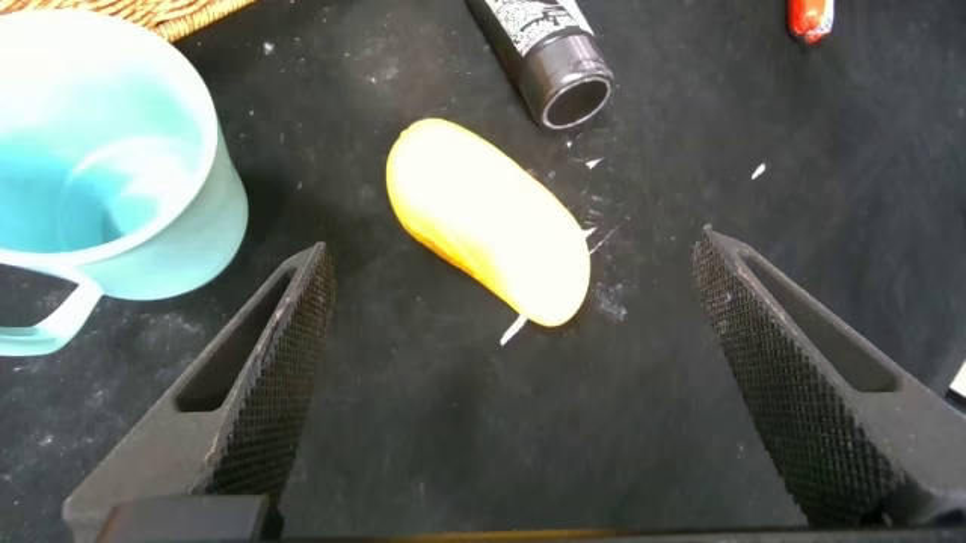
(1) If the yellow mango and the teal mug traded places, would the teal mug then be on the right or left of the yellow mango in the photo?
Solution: right
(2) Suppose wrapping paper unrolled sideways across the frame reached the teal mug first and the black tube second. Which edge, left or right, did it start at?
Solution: left
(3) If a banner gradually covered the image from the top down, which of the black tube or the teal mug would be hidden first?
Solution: the black tube
